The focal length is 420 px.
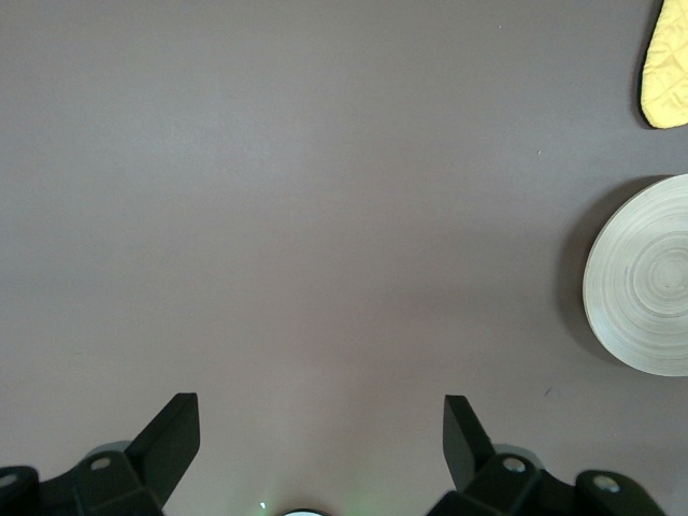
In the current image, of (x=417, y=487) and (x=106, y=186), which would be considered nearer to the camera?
(x=106, y=186)

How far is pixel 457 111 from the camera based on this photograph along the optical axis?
0.593m

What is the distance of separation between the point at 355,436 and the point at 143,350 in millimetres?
375

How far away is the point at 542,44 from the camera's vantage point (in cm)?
57.4

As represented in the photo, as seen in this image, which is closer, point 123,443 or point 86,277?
point 86,277

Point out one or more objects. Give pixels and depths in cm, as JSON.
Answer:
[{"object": "round light-tan wooden plate", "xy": [644, 281], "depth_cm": 61.8}]

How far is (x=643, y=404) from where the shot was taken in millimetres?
674

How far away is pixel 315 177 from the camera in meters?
0.613

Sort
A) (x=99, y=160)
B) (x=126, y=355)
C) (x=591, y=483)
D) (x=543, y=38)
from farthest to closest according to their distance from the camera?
1. (x=126, y=355)
2. (x=99, y=160)
3. (x=543, y=38)
4. (x=591, y=483)

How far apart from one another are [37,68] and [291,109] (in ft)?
1.214

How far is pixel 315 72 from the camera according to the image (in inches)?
23.08

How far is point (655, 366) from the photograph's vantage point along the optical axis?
63.4cm

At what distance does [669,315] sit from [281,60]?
2.262ft

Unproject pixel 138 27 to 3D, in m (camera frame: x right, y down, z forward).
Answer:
(-0.294, -0.330, 0.580)

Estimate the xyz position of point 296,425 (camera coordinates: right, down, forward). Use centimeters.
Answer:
(-8.5, 27.1, 69.1)

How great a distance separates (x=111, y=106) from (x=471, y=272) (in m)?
0.586

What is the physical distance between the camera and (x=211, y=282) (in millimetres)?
647

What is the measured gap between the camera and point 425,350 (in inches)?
26.05
